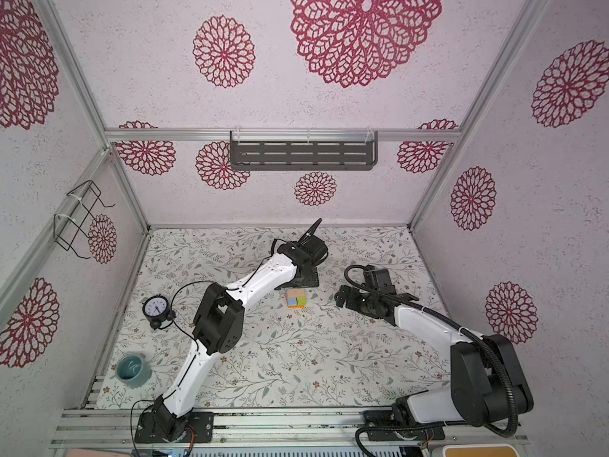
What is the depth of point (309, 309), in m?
0.985
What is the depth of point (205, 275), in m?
1.073
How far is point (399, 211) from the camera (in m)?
1.242
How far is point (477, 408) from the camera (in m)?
0.441
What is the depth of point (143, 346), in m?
0.899
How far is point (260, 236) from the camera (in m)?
1.213
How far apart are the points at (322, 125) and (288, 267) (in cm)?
55.7
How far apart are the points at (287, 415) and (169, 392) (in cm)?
33.9
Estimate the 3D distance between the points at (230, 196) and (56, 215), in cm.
60.4
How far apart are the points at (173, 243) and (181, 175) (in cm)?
28.0
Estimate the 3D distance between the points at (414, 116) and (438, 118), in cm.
8.1
